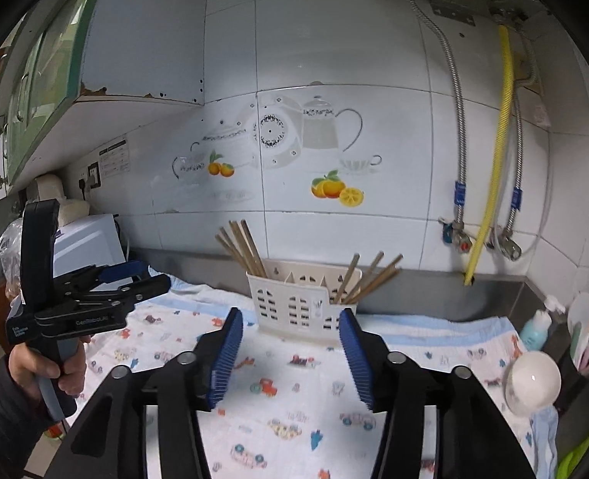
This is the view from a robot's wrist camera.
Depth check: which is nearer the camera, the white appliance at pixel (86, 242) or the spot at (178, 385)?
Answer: spot at (178, 385)
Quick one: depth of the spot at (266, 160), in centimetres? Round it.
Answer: 45
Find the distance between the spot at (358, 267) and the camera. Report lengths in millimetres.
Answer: 478
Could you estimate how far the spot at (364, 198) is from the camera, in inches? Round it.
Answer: 17
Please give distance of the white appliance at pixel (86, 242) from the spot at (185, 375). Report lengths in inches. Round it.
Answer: 24
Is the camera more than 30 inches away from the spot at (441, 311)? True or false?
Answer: false
